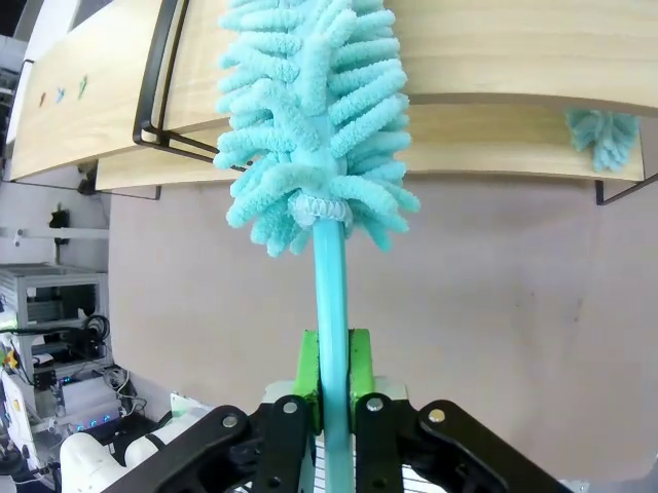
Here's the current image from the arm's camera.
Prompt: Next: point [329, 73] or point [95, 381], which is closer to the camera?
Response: point [329, 73]

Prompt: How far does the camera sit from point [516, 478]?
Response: 66 mm

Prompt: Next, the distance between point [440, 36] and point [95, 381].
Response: 2545 mm

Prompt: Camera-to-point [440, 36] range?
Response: 175 mm

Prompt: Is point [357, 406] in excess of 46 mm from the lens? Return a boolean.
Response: true

